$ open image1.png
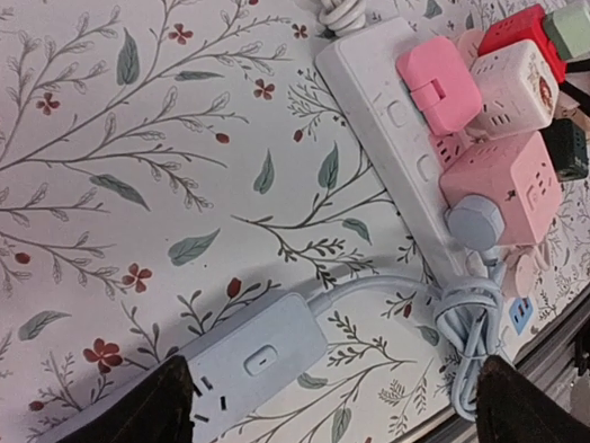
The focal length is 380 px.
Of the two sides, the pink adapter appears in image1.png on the right.
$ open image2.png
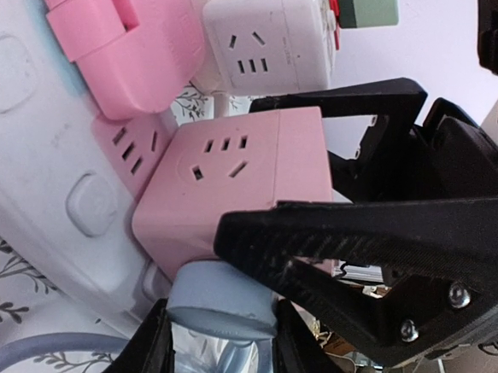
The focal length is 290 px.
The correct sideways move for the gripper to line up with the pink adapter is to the left.
